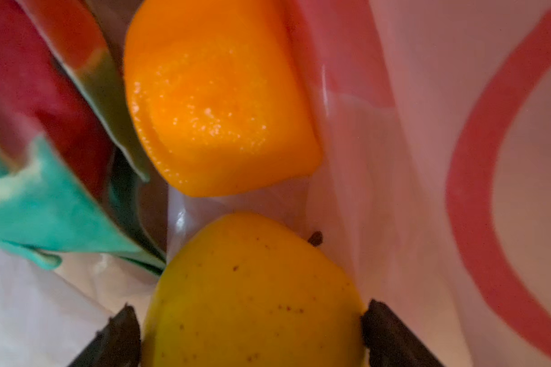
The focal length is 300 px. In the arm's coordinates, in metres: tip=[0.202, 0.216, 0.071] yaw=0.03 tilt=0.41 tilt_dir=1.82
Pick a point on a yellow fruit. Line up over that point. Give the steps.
Yellow fruit: at (254, 347)
Going straight down, the gripper lands at: (251, 319)
Gap right in the picture ~ 0.002 m
Gap up in the picture ~ 0.002 m
Picture right, in the arm's axes = (cos(yaw), sin(yaw)) = (cos(0.03), sin(0.03)) = (1.000, 0.030)
Picture up, in the arm's axes = (-sin(yaw), cos(yaw)) = (-0.030, 1.000)
Move = gap right * picture right + gap up * picture up = 0.002 * (1.000, 0.030) + 0.002 * (-0.030, 1.000) = (0.002, 0.002) m
Target = tip + move = (0.202, 0.216) + (0.002, 0.002) = (0.204, 0.218) m
Length of the move = sqrt(0.002**2 + 0.002**2) = 0.003 m
Lined up before the move (within 0.02 m)? 0.003 < 0.02, so yes
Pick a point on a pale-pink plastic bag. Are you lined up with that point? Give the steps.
Pale-pink plastic bag: at (495, 11)
Going straight down, the gripper lands at: (251, 319)
Gap right in the picture ~ 0.107 m
Gap up in the picture ~ 0.105 m
Picture right, in the arm's axes = (cos(yaw), sin(yaw)) = (cos(0.03), sin(0.03)) = (1.000, 0.030)
Picture up, in the arm's axes = (-sin(yaw), cos(yaw)) = (-0.030, 1.000)
Move = gap right * picture right + gap up * picture up = 0.107 * (1.000, 0.030) + 0.105 * (-0.030, 1.000) = (0.104, 0.108) m
Target = tip + move = (0.202, 0.216) + (0.104, 0.108) = (0.306, 0.324) m
Length of the move = sqrt(0.104**2 + 0.108**2) = 0.150 m
Lined up (within 0.02 m)? 0.150 >= 0.02, so no
